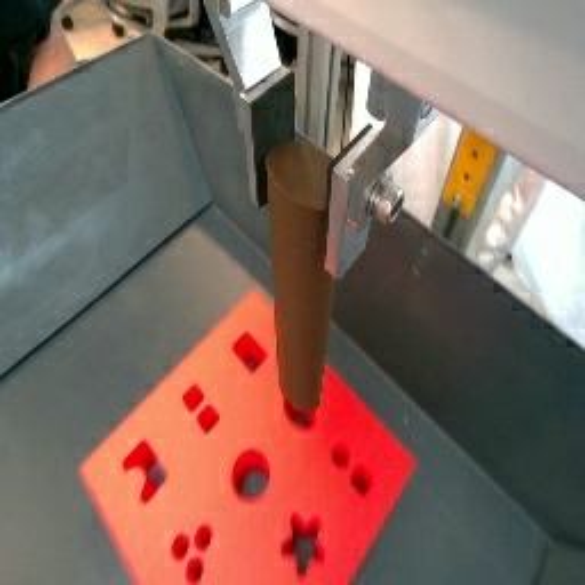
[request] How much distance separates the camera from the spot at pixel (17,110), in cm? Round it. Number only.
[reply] 45
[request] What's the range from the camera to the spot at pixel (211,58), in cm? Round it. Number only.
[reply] 199
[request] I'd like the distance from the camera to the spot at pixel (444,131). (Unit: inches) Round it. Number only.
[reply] 17
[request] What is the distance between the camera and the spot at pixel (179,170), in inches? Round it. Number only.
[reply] 22
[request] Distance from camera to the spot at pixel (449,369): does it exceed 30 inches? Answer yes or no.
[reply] No
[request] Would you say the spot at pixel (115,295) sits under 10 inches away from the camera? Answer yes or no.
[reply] No
